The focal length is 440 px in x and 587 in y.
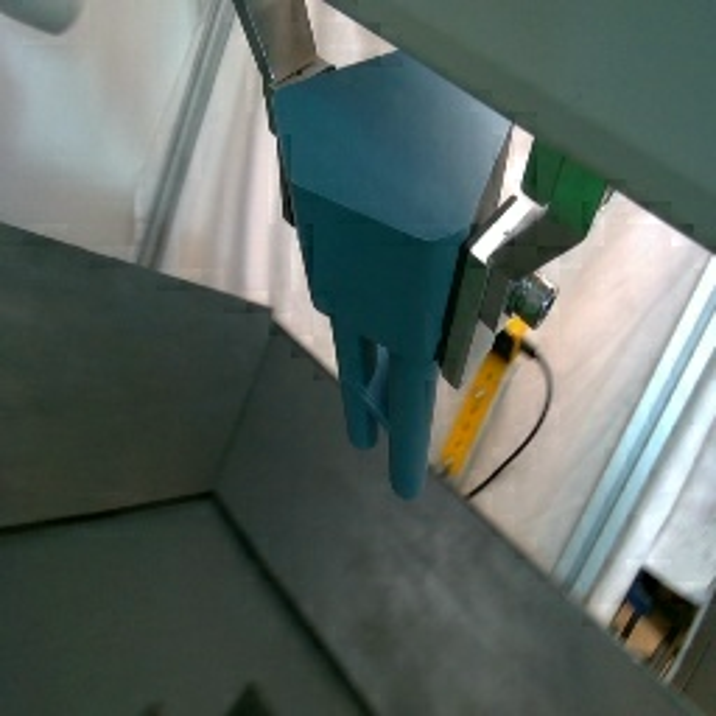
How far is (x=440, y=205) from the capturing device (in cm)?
11.3

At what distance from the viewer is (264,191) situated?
847mm

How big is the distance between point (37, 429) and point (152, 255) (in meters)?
0.62

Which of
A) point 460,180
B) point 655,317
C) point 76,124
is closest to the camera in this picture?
point 460,180

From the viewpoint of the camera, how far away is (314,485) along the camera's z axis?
0.54 m

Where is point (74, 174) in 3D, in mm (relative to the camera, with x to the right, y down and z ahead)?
(-564, -286, 888)

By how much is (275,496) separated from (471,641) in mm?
250

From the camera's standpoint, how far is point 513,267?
10.3cm

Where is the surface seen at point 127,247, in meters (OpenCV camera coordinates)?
(-0.507, -0.194, 0.992)

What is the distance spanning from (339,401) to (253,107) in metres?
0.53

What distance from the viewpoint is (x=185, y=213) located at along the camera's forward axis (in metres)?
0.95

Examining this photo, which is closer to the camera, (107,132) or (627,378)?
(627,378)

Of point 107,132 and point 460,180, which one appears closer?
point 460,180

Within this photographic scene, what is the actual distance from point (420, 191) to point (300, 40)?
51 millimetres

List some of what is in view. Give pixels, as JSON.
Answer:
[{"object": "yellow cable", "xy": [474, 406]}]

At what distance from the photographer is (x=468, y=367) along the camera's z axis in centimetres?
13.5

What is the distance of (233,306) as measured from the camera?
2.025ft

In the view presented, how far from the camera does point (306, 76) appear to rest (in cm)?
12.6
